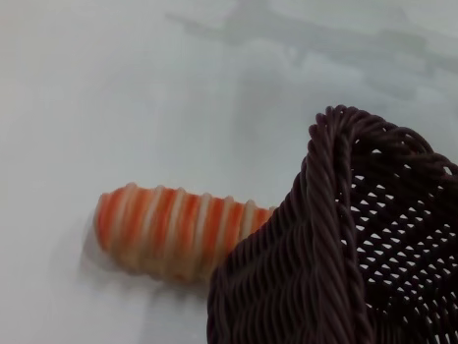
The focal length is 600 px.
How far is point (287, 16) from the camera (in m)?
0.643
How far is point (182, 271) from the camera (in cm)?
40.3
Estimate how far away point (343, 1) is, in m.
0.664
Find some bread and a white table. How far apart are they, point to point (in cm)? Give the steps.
Bread: at (171, 231), depth ≈ 39.7 cm
White table: at (29, 89), depth ≈ 54.6 cm
Gap in the image plane ≈ 17.2 cm
Depth gap = 54.6 − 39.7 = 14.9 cm
Distance = √(gap in the image plane² + depth gap²) = √(17.2² + 14.9²) = 22.8 cm
